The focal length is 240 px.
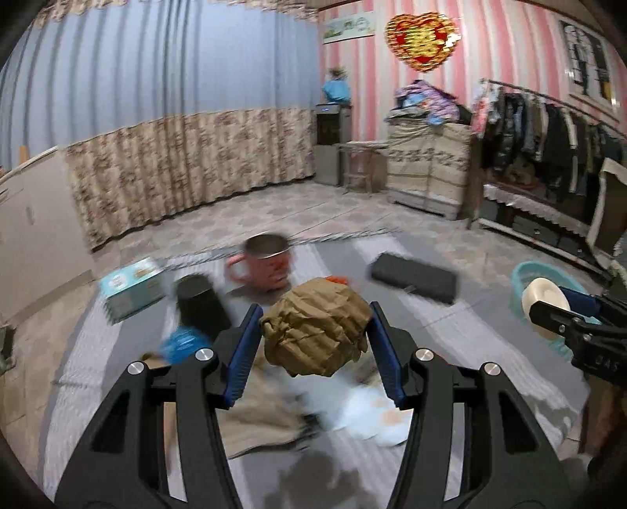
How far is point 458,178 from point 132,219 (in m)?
2.881

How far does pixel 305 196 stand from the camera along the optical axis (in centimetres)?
247.8

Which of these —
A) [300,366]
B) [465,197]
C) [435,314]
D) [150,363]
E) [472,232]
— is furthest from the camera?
[465,197]

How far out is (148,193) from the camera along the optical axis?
1.773 m

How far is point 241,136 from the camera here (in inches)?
90.54

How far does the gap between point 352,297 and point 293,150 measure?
297.5 centimetres

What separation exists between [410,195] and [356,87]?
1.548m

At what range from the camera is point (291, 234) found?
1676 mm

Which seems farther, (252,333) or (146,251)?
(146,251)

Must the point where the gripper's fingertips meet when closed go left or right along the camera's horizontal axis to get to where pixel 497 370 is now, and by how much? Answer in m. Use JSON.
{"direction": "right", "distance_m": 0.061}

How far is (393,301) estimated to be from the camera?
34.1 centimetres

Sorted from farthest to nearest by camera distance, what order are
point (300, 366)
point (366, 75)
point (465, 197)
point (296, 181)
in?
point (296, 181) → point (366, 75) → point (465, 197) → point (300, 366)

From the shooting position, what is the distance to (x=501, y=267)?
4.047 ft

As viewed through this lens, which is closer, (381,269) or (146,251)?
(381,269)

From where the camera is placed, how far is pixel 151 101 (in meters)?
1.459

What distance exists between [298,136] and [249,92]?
856mm

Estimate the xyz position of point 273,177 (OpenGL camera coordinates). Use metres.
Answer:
(-0.474, 0.853, -2.772)

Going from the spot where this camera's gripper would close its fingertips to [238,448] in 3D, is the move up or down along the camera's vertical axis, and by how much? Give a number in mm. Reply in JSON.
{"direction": "down", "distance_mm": 141}

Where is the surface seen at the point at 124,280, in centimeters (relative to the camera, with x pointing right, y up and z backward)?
(-30.4, -5.0, -29.9)

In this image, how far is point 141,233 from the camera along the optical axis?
1765 millimetres

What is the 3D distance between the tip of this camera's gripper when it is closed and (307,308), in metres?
0.036

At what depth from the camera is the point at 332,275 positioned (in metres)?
0.404

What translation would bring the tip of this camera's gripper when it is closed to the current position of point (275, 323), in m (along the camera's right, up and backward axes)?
(-0.015, 0.004, 0.035)

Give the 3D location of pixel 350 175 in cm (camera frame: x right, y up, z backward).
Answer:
(42.7, 83.6, -264.5)

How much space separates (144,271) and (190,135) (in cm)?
209.2

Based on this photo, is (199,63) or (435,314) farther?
(199,63)

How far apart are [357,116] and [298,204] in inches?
56.16
